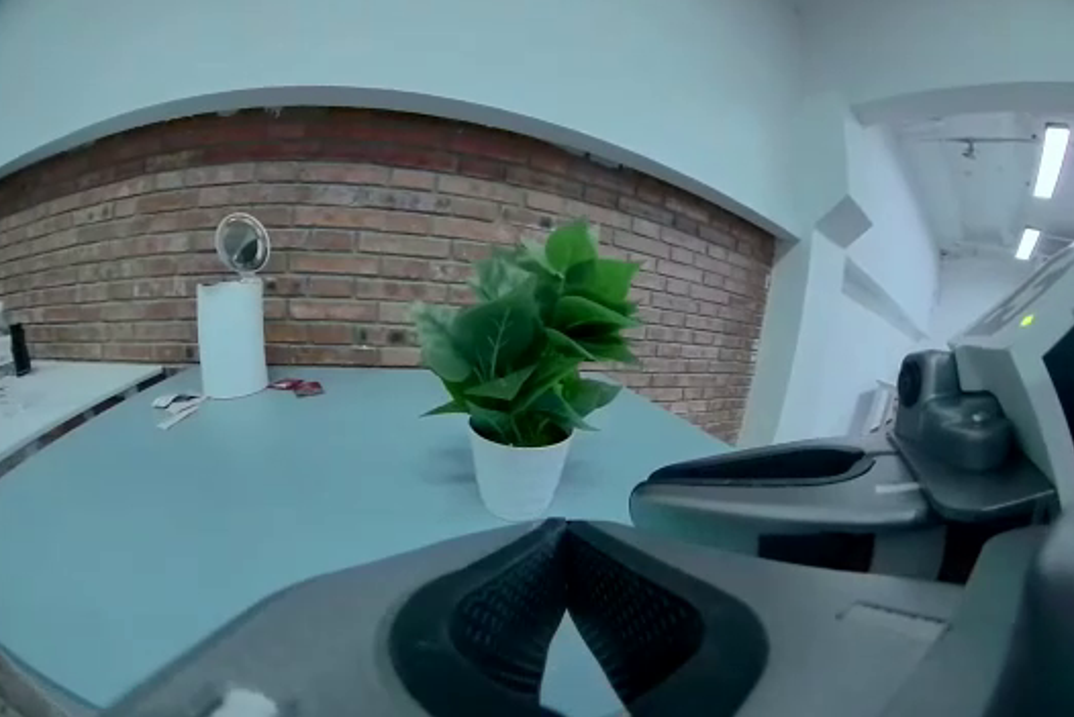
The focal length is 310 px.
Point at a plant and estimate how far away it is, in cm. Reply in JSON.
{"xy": [554, 307], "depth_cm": 23.7}
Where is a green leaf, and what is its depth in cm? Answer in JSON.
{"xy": [431, 321], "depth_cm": 22.4}
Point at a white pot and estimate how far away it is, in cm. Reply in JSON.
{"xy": [513, 476], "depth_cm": 26.9}
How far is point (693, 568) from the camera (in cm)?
6.4
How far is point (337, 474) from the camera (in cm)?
30.6
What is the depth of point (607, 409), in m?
0.646
